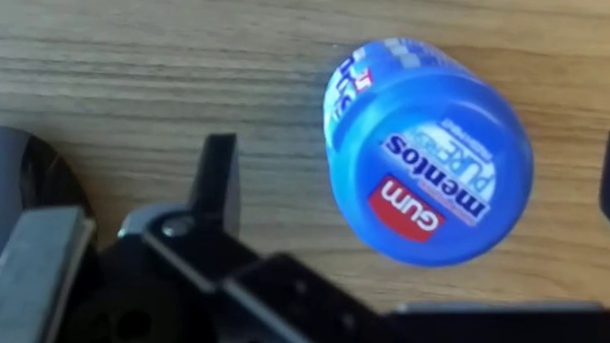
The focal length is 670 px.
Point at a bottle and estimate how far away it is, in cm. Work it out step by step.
Pixel: (427, 144)
Edges: (361, 238), (475, 75)
Span in pixels = sqrt((475 - 361)**2 + (238 - 75)**2) = 199 px
Physical span ~ 5.4 cm
Distance from the camera = focal length * physical span / span in pixels = 670 * 5.4 / 199 = 18.2 cm
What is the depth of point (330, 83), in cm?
25.1
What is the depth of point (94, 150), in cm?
28.5
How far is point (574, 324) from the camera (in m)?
0.094
